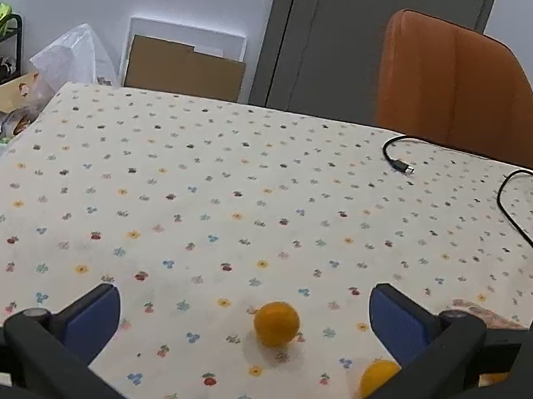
Query: If the small orange fruit seen at (275, 320) were picked up and set down at the peeled citrus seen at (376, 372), which way would it have moved across the image: left or right? Return JSON.
Result: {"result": "right"}
Query: Is the small orange fruit seen at (275, 320) narrow enough to fit between fingers with a 0.01 meters opening? Return JSON.
Result: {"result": false}
